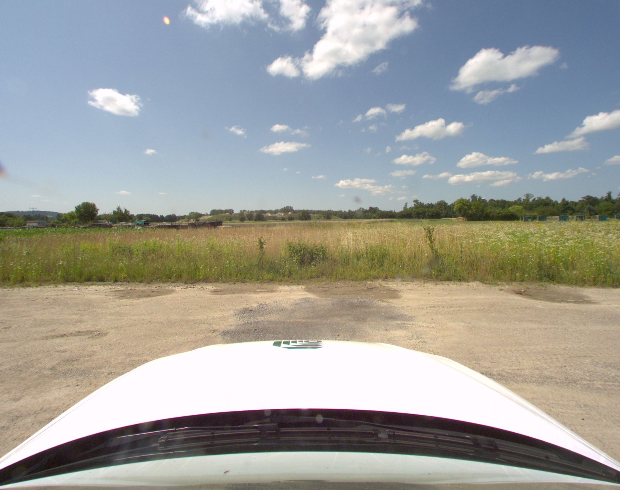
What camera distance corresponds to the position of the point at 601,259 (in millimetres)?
7740

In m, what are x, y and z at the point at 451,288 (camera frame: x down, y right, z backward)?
(0.95, 3.15, -7.05)

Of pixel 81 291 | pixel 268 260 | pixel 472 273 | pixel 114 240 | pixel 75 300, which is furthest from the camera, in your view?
pixel 114 240

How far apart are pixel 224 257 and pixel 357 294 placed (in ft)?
14.0

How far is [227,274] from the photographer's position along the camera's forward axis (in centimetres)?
854

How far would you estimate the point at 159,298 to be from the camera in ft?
20.7

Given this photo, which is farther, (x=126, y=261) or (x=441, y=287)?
(x=126, y=261)

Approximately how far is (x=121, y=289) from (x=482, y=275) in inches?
358

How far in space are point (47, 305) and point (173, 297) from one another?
93.4 inches

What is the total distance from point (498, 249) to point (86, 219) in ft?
306

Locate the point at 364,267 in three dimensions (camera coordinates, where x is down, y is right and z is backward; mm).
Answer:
(597, 1525, -8700)

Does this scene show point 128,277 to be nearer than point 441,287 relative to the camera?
No

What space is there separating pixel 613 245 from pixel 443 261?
14.7 feet

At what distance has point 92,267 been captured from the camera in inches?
335

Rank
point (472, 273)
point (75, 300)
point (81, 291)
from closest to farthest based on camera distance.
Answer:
point (75, 300)
point (81, 291)
point (472, 273)

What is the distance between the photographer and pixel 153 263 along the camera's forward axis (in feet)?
28.5

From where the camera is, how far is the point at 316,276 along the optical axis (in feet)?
27.4

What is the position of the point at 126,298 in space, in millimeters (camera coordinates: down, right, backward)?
(1170, -4067, -6493)

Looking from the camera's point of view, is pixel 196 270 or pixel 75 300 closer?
pixel 75 300

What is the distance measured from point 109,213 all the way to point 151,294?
83435 mm

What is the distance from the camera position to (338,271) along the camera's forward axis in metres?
8.51

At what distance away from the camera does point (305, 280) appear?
8088 mm

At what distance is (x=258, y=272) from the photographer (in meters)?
8.46
